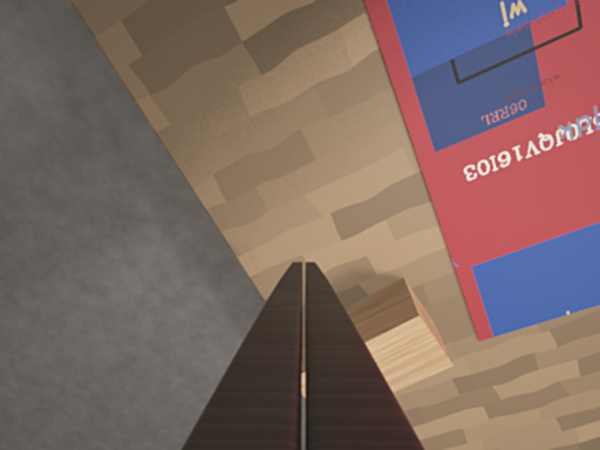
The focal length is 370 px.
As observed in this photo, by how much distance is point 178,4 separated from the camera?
19.1cm

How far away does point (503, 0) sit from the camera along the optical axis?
184mm

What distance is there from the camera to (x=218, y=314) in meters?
1.247

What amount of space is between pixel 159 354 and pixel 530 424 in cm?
127.8

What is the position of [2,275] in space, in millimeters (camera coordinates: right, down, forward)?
(-989, 170, 1217)

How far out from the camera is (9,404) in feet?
4.808

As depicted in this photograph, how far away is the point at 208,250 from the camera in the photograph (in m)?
1.148

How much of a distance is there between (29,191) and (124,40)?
114.1 centimetres

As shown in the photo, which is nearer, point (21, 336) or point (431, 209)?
point (431, 209)

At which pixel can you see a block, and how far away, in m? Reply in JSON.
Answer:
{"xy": [397, 335], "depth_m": 0.220}

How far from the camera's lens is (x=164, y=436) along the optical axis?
150.7cm

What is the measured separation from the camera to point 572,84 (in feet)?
0.650

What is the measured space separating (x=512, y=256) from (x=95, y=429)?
5.905ft

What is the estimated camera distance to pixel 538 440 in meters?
0.311

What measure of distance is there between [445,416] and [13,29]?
48.25 inches

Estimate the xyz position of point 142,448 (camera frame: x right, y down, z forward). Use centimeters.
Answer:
(-66.5, 94.2, 154.2)

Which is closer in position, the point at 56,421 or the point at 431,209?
the point at 431,209

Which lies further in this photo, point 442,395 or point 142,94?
point 442,395
